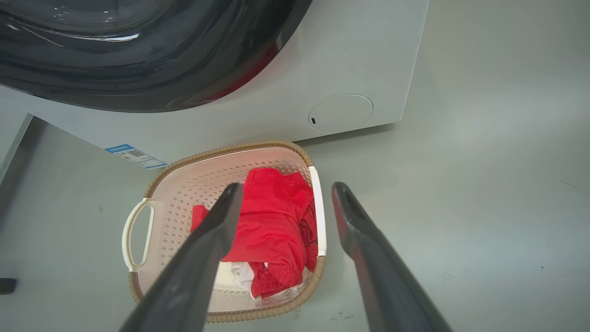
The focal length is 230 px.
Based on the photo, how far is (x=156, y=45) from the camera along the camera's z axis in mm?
239

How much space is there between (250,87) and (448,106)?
1.194ft

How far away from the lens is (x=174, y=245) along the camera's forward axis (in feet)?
1.291

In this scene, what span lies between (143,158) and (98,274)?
13.80 inches

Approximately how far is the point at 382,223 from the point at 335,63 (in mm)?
262

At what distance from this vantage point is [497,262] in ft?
1.044

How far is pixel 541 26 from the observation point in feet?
1.357

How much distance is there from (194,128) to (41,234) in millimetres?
791

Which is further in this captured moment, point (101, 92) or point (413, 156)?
point (413, 156)

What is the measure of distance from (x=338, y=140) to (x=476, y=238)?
0.935 ft

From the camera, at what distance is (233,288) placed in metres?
0.382

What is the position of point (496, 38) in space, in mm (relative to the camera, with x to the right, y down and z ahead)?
(406, -294, 436)

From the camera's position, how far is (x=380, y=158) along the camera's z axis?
42.7cm

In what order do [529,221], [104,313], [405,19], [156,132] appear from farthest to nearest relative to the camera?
[104,313] → [156,132] → [529,221] → [405,19]

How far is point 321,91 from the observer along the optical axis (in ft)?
1.120

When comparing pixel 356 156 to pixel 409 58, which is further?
pixel 356 156

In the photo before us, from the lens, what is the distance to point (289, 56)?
11.16 inches

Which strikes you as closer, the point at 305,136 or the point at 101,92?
the point at 101,92

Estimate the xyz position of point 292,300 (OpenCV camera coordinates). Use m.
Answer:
(-0.003, 0.130, 0.253)

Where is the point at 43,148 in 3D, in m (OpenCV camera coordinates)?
(-0.996, -0.142, 0.860)

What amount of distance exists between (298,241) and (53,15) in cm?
37.9

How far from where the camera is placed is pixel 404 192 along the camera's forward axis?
393 millimetres

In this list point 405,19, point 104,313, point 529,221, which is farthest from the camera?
point 104,313
